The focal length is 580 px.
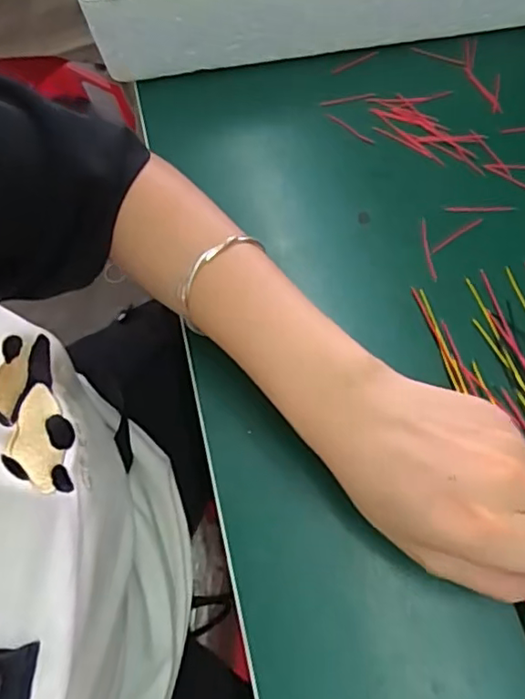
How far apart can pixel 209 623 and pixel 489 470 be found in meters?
0.418

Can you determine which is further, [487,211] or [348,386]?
[487,211]

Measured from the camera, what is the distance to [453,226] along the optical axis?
368 millimetres

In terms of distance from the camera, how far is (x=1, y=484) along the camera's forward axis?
22.5cm

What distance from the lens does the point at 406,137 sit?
39.6 centimetres

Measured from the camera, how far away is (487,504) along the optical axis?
0.741ft

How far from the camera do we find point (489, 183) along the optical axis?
377 mm

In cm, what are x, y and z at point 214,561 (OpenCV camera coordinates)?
(-4.0, 19.0, 60.7)

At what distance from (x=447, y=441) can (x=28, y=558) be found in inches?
6.41

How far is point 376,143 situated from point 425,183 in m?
0.054

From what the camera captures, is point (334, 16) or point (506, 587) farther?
point (334, 16)

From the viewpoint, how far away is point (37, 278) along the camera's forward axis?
30.9 cm

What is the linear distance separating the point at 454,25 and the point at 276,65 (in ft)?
0.494

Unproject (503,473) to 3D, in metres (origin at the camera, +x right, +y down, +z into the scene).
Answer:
(0.093, 0.045, 0.227)

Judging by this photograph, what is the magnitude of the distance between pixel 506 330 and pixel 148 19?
324 mm

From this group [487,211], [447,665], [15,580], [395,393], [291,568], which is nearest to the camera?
[15,580]

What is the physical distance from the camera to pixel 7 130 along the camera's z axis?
27.0cm

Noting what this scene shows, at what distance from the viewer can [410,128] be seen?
401 mm

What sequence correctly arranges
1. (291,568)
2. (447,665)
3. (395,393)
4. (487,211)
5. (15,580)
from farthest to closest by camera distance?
(487,211)
(291,568)
(447,665)
(395,393)
(15,580)

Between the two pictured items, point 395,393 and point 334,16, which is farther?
point 334,16

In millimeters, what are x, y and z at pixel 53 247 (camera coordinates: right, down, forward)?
(-102, -54, 292)

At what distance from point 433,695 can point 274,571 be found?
0.088 meters

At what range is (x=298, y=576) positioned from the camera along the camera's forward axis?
0.319 m
